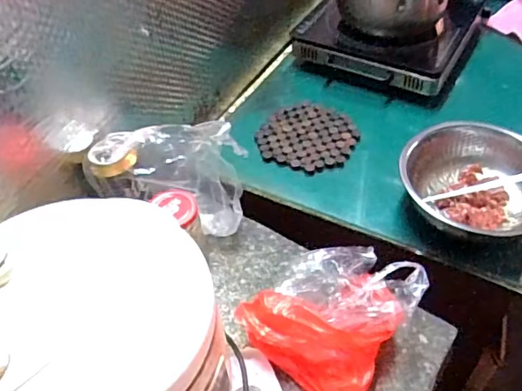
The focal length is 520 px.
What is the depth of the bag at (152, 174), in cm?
73.4
